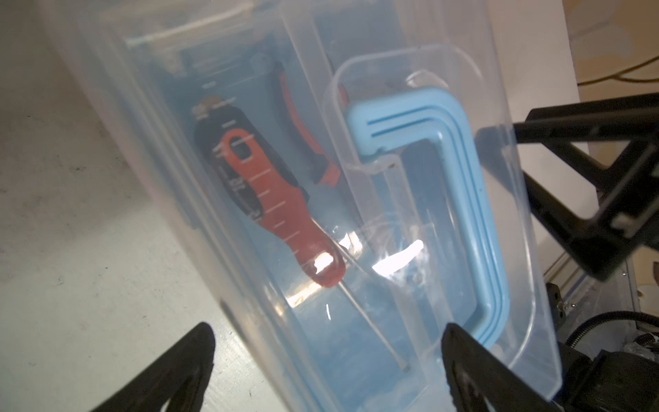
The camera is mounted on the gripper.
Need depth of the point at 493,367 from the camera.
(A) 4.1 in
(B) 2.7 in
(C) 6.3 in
B
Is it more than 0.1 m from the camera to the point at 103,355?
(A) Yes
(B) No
A
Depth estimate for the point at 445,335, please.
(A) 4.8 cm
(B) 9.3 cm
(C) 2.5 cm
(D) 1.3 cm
B
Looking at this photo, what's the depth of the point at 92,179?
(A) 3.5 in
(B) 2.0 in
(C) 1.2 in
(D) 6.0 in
D
